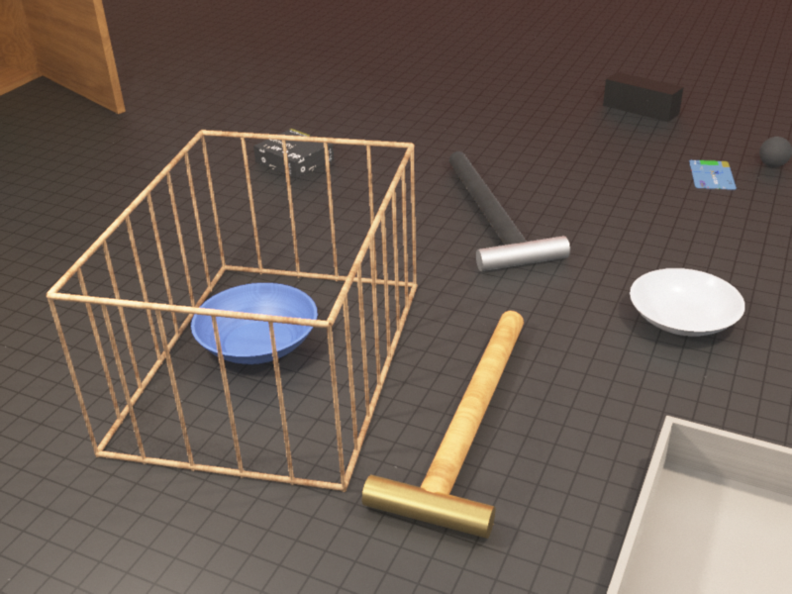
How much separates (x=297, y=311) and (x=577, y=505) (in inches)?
14.99

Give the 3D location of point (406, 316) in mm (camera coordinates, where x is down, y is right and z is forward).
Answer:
(22, 12, 999)

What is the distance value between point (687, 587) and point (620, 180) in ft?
2.275

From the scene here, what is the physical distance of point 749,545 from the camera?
724 mm

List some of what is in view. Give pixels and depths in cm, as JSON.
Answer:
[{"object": "hammer", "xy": [504, 227], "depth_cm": 111.6}, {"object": "box", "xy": [297, 154], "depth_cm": 129.8}]

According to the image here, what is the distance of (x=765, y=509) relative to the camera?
755 mm

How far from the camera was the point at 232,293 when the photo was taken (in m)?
0.998

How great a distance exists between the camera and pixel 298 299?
0.990m

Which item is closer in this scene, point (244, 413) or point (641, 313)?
point (244, 413)

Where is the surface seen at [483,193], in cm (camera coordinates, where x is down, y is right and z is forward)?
(-13.7, 11.6, 118.8)

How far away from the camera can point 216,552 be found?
73.9cm

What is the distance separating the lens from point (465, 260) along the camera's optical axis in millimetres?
1098

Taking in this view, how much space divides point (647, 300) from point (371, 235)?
37.2cm

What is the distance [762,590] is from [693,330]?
0.305m

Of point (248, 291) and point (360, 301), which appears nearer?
point (360, 301)

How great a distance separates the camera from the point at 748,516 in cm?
74.9

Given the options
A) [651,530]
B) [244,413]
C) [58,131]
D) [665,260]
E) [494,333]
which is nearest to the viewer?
[651,530]

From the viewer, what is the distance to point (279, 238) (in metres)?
1.158
